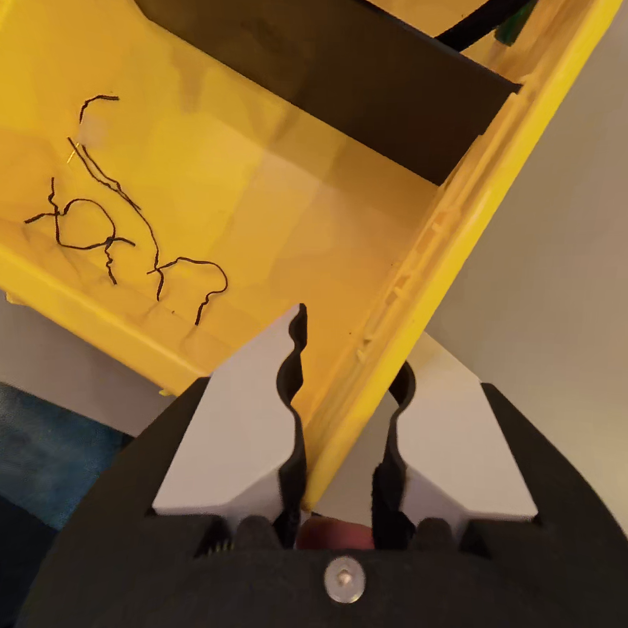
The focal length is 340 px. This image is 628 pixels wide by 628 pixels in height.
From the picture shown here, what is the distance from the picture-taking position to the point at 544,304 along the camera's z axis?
170 millimetres

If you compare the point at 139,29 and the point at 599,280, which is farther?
the point at 139,29

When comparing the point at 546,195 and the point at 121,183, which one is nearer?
the point at 546,195

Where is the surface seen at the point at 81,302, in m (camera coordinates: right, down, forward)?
(-0.095, -0.003, 0.153)

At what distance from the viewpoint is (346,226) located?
0.603 feet

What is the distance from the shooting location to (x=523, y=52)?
13.8 cm

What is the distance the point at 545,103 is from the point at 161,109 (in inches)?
7.35

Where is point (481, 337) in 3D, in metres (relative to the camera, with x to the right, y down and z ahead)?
(0.090, 0.014, 0.172)

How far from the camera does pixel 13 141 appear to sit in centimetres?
18.8

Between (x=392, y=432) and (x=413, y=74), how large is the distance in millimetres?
123

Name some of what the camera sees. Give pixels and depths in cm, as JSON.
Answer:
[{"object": "bin", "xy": [430, 271], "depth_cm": 9.4}, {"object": "dark divider", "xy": [332, 81], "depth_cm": 15.6}]

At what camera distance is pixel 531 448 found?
0.068m

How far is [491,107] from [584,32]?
0.031 meters

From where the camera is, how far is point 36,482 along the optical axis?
265 mm

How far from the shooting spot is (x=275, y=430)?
77 millimetres

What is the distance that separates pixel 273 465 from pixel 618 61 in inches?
10.08

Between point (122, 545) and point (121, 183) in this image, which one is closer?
point (122, 545)

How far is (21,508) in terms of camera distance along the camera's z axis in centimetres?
27.0
